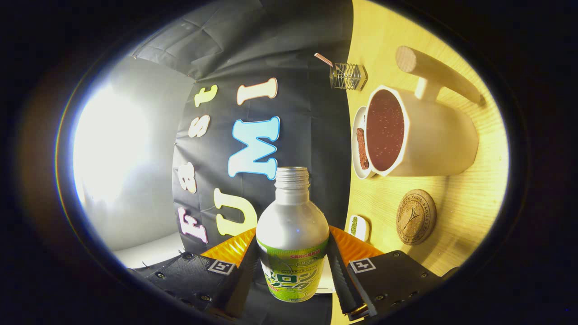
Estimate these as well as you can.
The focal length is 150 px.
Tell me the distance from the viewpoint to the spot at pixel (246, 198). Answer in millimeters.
Approx. 727 mm.

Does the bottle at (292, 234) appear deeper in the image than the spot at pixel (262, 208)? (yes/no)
No.

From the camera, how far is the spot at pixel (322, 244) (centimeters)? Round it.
Approx. 10 cm.

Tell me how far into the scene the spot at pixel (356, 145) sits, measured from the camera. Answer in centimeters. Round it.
Approx. 41 cm.

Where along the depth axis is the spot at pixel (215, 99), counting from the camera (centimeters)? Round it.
Approx. 86 cm.

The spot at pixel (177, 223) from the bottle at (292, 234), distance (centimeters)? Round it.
Approx. 141 cm.

